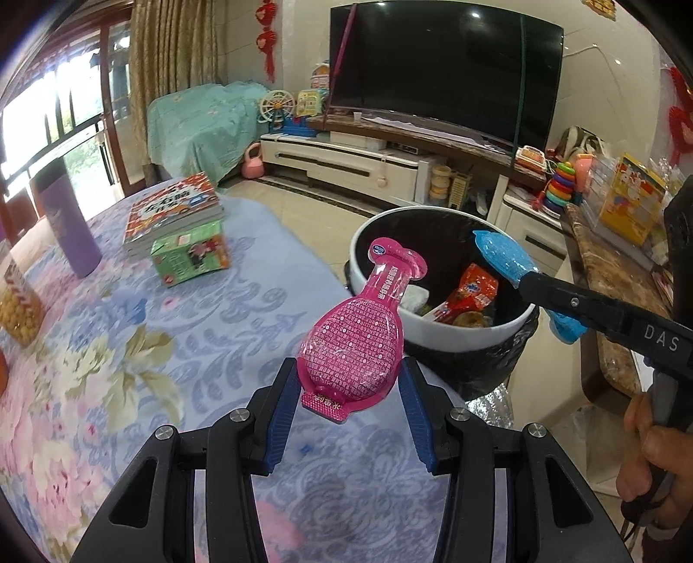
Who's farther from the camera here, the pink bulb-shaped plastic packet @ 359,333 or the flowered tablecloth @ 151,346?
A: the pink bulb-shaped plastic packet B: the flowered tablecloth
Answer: B
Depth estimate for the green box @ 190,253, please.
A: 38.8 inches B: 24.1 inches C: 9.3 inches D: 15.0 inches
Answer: C
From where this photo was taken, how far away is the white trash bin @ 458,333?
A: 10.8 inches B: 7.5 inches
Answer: B
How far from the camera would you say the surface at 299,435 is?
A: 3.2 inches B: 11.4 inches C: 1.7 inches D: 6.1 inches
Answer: D
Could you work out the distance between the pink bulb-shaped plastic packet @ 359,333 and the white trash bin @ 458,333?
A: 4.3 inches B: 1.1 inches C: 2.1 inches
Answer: A
